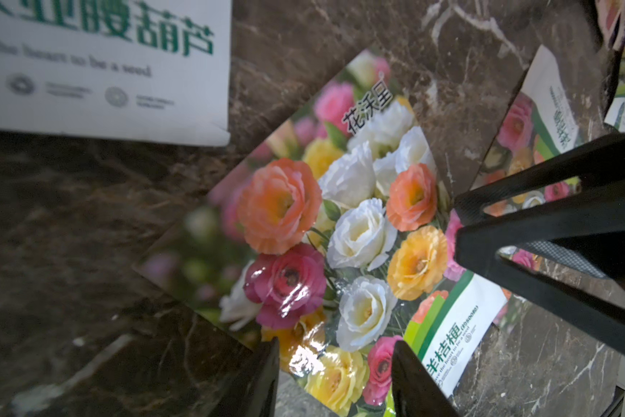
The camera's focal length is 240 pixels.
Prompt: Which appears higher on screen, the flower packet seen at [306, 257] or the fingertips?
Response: the flower packet seen at [306, 257]

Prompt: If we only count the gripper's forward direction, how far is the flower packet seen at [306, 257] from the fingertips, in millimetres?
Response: 20 millimetres

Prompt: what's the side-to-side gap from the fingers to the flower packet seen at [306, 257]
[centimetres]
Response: left 1.0 centimetres

